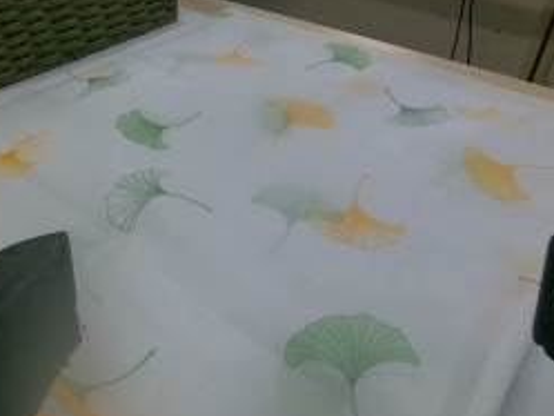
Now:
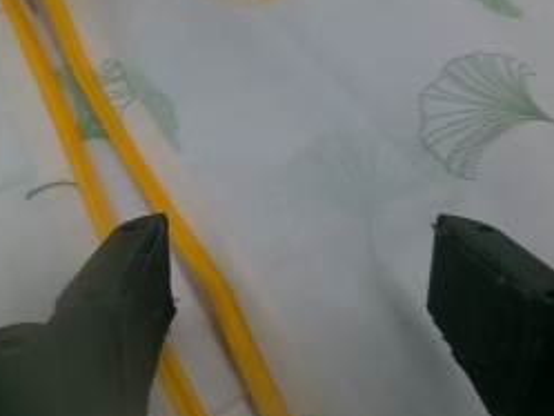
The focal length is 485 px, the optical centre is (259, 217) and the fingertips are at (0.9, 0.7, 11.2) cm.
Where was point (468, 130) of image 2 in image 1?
[129, 208]
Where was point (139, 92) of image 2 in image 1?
out of view
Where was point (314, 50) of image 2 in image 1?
[52, 190]
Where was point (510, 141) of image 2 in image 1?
[150, 208]
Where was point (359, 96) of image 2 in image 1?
[75, 207]
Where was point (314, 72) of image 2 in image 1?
[52, 201]
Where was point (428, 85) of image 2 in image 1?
[109, 192]
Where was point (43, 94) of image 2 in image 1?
out of view
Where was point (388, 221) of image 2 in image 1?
[89, 261]
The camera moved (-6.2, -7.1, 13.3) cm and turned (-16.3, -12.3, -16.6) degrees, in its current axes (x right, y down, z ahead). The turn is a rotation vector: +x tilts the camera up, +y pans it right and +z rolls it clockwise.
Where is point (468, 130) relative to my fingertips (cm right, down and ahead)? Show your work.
Match in image 1: (129, 208)
Lens distortion: small
Without the rotation = (129, 208) rotated by (16.3, 12.3, 16.6) degrees = (260, 46)
Shift in x = 260 − 468 = -208 px
Pixels from centre = 260 − 259 = 1 px
Depth = (focal length × move right − pixels from centre × move ahead) / shift = (485 × (-6.2) − 1 × 13.3) / (-208) = (-3007 − 13.3) / (-208) = -3020.3 / (-208) = 14.5 cm
Right of the camera = (x − centre x) × depth / focal length = (468 − 259) × 14.5 / 485 = 6.2 cm
Down from the camera = (y − centre y) × depth / focal length = (130 − 217) × 14.5 / 485 = -2.6 cm
From the fingertips = (right, down, depth) − fingertips = (6.2, -2.6, 14.5) − (0.9, 0.7, 11.2) = (5.3, -3.3, 3.3) cm
Between the fingers? no
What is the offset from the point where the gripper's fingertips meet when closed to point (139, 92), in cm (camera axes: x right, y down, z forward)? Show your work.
Match in image 1: out of view, so can't triangulate
Depth by eye ≈ 15.6 cm
Right of the camera = (x − centre x) × depth / focal length = (139 − 259) × 15.6 / 485 = -3.9 cm
Down from the camera = (y − centre y) × depth / focal length = (92 − 217) × 15.6 / 485 = -4.0 cm
From the fingertips = (right, down, depth) − fingertips = (-3.9, -4.0, 15.6) − (0.9, 0.7, 11.2) = (-4.8, -4.7, 4.4) cm
Between the fingers? no
